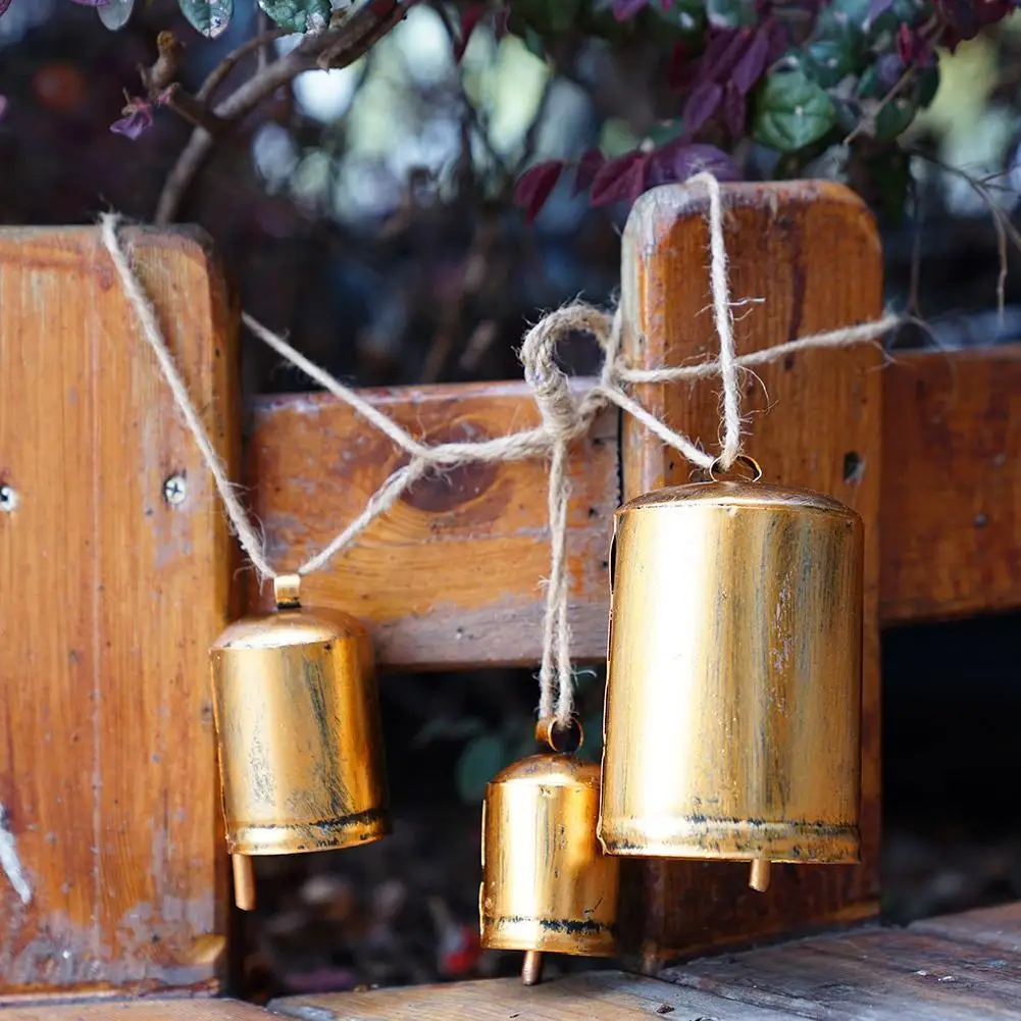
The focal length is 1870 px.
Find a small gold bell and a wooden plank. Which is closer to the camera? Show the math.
Small gold bell: pixel (733, 675), depth ≈ 61.9 cm
Wooden plank: pixel (794, 451), depth ≈ 71.6 cm
Comparison: 61.9 < 71.6
Closer: small gold bell
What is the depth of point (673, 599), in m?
0.628
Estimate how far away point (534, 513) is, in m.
0.718
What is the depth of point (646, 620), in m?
0.635
